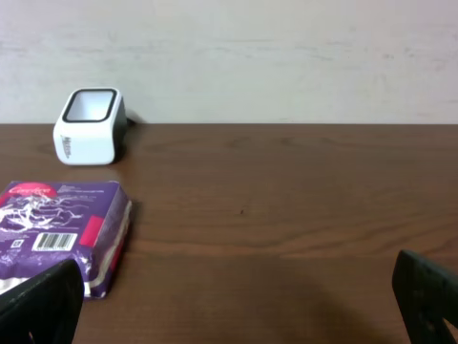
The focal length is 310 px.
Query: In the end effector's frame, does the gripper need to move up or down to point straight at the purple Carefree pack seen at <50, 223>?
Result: down
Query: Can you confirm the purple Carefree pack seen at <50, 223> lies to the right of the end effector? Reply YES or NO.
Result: NO
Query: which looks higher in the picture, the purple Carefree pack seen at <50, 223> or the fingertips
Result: the purple Carefree pack seen at <50, 223>
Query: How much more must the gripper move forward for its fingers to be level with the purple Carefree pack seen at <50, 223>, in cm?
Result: 16 cm
